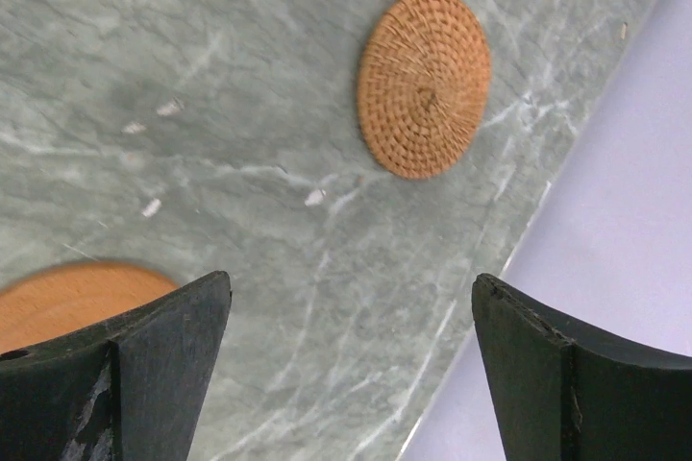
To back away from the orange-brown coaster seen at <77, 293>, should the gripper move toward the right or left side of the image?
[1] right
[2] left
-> 1
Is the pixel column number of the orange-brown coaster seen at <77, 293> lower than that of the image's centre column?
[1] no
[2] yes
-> 2
